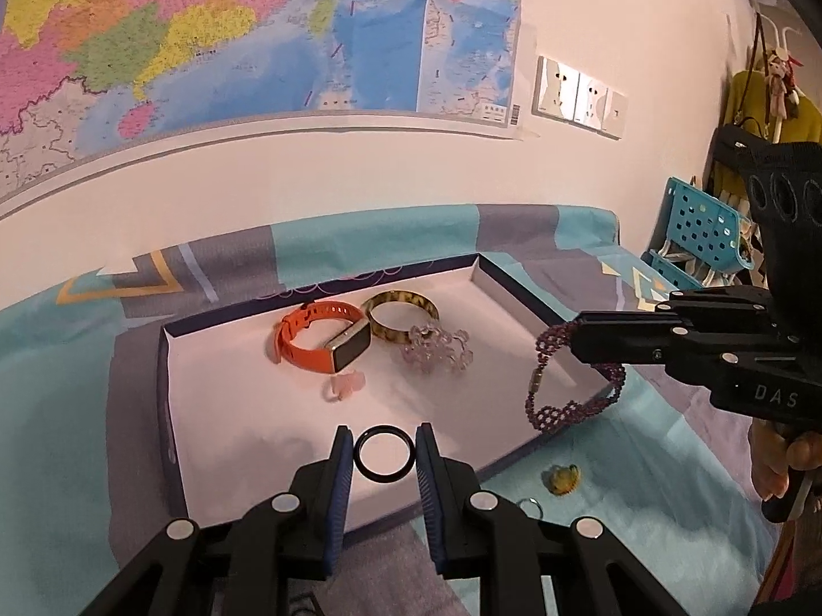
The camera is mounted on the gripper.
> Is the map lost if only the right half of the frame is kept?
yes
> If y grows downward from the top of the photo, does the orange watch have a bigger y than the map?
yes
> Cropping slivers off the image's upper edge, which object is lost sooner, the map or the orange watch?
the map
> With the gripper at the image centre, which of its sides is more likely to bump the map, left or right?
left
